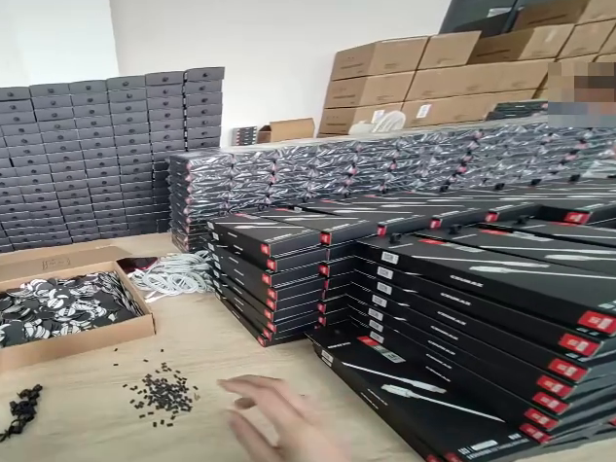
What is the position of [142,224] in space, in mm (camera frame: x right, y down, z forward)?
(-479, -45, 941)

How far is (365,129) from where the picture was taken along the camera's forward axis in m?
2.77

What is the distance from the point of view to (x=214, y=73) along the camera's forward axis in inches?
33.29

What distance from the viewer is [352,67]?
292.0 cm

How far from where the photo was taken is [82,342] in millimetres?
402

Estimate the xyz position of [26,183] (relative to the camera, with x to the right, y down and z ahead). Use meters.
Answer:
(-0.714, -0.208, 0.667)

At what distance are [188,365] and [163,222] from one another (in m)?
0.68

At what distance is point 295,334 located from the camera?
52.8cm

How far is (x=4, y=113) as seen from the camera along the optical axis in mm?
580

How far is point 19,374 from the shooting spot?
0.31 meters

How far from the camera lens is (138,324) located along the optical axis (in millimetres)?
471

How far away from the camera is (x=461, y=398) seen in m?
0.47

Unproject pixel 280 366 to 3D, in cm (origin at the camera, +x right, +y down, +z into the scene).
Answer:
(-2.6, 26.8, 49.4)
